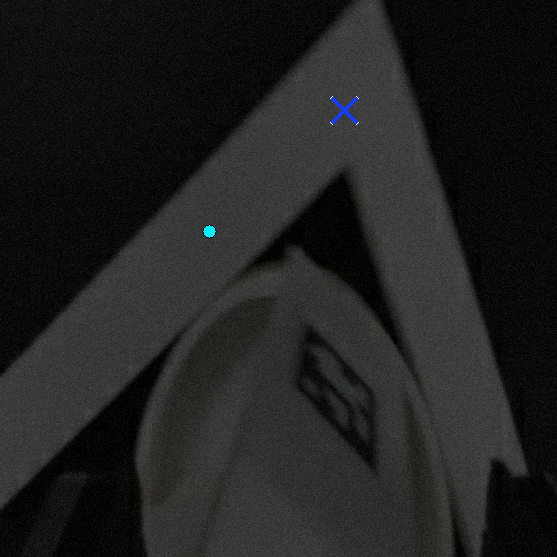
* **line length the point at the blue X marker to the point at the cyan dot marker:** 4 centimeters
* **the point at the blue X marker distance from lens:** 12 centimeters
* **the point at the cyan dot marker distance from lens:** 13 centimeters
